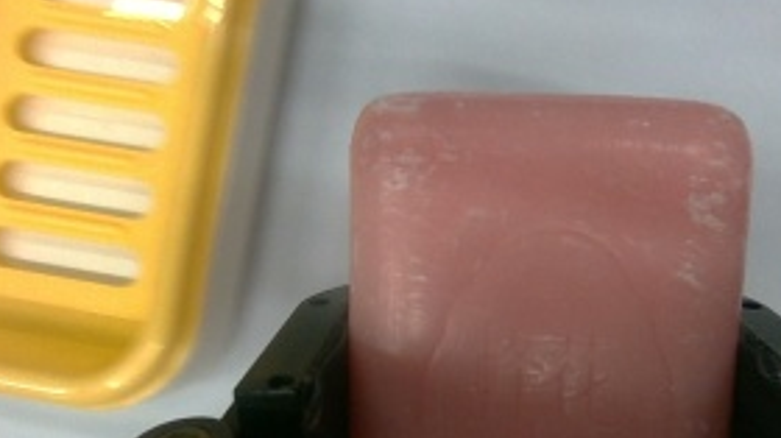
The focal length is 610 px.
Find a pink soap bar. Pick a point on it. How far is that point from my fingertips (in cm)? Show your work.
Where the fingertips would meet: pixel (512, 339), depth ≈ 11.2 cm
Pink soap bar: pixel (550, 319), depth ≈ 6.7 cm
Ahead = object depth - fingertip depth = 6.7 - 11.2 = -4.5 cm
Right of the fingertips ≈ 0.1 cm
Down from the fingertips ≈ -0.5 cm
Distance = √(ahead² + right² + down²) = √((-4.5)² + 0.1² + (-0.5)²) = 4.5 cm
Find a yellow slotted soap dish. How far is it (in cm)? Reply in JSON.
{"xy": [43, 179], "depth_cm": 15.5}
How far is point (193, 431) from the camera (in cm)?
6.8
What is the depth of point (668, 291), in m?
0.067
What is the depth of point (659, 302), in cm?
6.8
